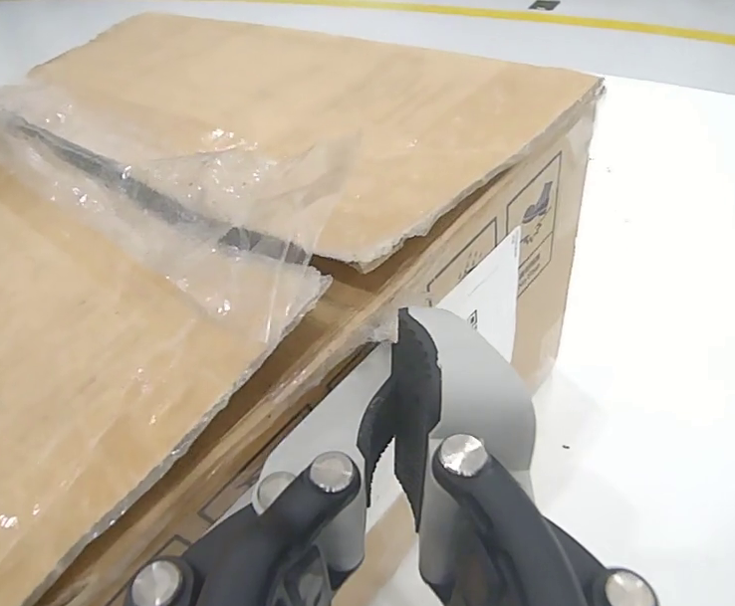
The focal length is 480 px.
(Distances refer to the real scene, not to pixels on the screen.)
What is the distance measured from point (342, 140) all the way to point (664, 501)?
219 mm

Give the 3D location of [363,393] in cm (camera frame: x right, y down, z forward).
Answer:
(-0.2, 2.1, 10.9)

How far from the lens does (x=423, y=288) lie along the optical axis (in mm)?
131

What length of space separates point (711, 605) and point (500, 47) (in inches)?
87.73

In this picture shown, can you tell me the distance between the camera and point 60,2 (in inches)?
152.05

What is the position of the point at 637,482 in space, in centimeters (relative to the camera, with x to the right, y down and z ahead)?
(13.4, 9.0, 22.2)

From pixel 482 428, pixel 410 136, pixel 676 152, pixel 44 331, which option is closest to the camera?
pixel 482 428

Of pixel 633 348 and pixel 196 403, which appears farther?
pixel 633 348

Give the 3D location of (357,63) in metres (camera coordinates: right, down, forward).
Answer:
(-0.005, -0.097, 0.204)

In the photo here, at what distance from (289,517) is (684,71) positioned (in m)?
2.141

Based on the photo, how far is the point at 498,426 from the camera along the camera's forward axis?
93 mm

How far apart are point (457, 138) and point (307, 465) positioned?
0.353 ft

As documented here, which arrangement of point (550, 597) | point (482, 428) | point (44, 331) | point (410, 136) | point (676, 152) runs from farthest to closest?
point (676, 152), point (410, 136), point (44, 331), point (482, 428), point (550, 597)

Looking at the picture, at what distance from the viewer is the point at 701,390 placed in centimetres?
24.6

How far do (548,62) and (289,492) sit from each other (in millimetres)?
2152

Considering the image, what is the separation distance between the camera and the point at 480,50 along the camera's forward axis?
2046mm

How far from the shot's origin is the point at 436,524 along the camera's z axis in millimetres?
85

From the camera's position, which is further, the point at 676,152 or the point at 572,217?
the point at 676,152

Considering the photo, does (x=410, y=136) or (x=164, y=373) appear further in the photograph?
(x=410, y=136)

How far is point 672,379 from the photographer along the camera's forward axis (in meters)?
0.255

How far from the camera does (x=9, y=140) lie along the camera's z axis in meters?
0.213

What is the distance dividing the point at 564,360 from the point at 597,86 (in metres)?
0.163

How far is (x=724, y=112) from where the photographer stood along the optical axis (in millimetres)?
409
